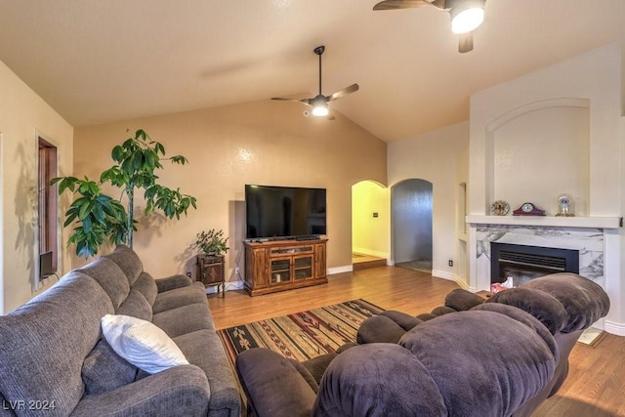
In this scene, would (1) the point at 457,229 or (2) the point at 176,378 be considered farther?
(1) the point at 457,229

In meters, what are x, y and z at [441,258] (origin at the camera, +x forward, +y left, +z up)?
(5.44, -2.51, -0.97)

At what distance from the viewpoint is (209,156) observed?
4.57m

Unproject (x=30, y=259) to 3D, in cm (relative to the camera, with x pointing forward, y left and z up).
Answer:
(269, 270, -49)

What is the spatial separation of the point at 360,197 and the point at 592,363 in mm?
5473

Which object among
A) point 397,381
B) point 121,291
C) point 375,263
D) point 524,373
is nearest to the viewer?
point 397,381

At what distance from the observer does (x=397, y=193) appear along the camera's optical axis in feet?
22.0

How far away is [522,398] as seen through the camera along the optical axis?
0.78m

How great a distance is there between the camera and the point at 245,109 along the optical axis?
16.0 feet

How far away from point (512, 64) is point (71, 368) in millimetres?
4916

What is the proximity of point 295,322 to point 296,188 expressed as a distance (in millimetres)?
2332

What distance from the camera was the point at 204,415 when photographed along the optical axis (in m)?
1.19

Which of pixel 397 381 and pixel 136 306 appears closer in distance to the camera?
pixel 397 381

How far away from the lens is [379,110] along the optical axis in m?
5.34

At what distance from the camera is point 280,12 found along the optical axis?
2352 millimetres

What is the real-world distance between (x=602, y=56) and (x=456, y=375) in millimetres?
4231

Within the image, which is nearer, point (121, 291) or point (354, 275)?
point (121, 291)

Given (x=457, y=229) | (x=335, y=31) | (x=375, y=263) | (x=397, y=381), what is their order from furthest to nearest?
(x=375, y=263), (x=457, y=229), (x=335, y=31), (x=397, y=381)

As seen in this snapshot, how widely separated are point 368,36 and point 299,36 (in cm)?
94

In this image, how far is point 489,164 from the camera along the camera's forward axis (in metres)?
4.17

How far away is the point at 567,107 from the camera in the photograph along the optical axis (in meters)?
3.47

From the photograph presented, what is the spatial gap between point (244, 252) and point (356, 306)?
208cm

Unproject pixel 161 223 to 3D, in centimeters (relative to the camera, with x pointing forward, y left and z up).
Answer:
(424, 228, -22)
